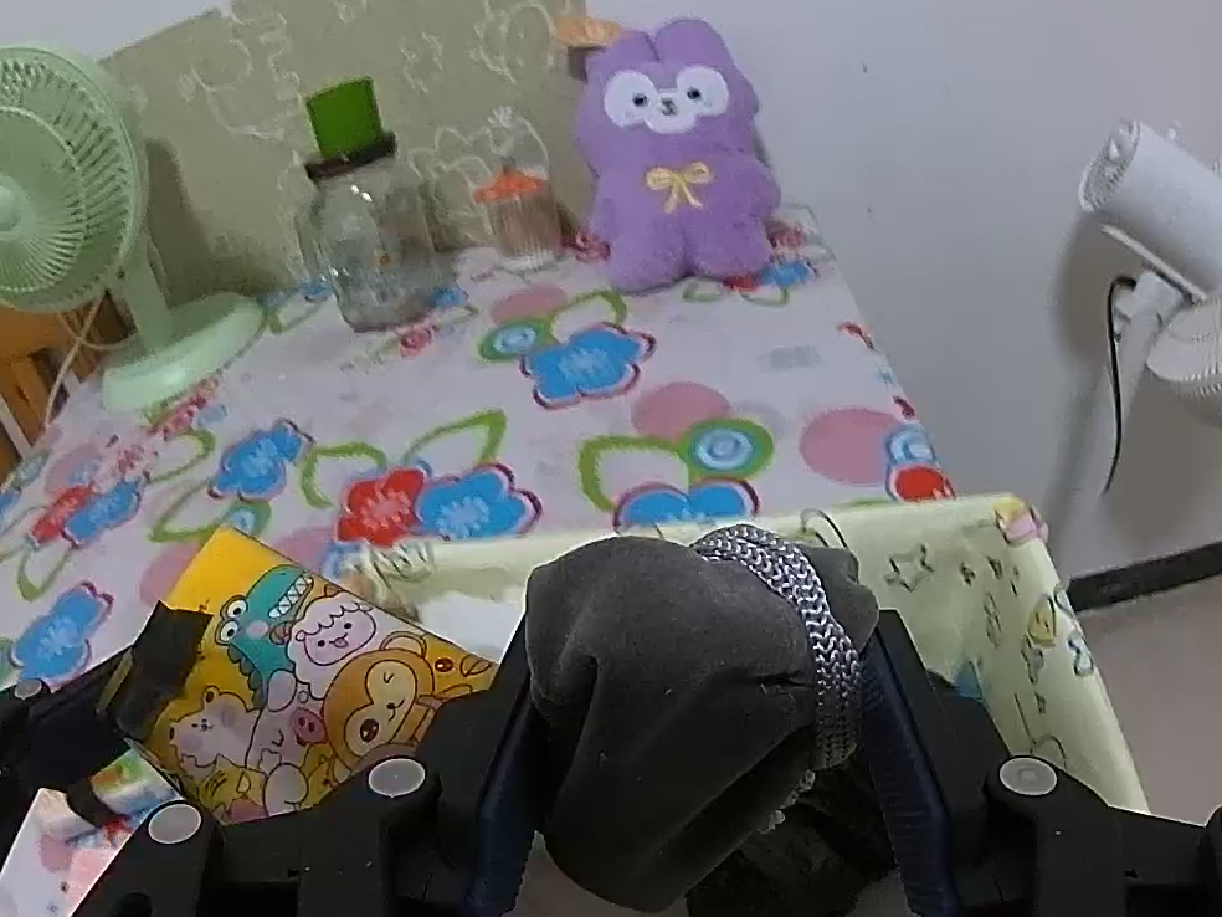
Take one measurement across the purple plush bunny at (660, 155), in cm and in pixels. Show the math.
Actual span ~ 12.0 cm
Edge pixels: (592, 166), (753, 141)
Span in pixels = sqrt((753 - 592)**2 + (166 - 141)**2) = 163 px
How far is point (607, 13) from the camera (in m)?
0.56
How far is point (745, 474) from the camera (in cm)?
37.5
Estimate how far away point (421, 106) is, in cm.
58.4
